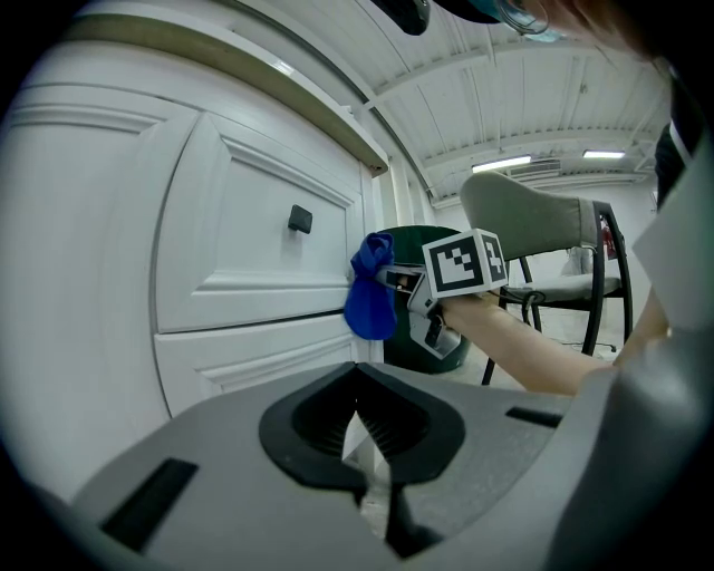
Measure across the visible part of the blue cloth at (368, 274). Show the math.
True size ≈ 17.3 cm
Edge pixels: (367, 236), (371, 339)
Size in pixels = √((371 - 367)² + (339 - 236)²) = 103 px
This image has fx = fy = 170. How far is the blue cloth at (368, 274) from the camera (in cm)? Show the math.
Depth = focal length × true size / size in pixels = 170 × 17.3 / 103 = 28.6 cm
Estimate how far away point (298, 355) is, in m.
0.185
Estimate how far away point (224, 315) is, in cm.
12.7
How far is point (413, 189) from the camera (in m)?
3.179
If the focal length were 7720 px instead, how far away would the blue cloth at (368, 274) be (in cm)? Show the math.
Depth = focal length × true size / size in pixels = 7720 × 17.3 / 103 = 1296.7 cm
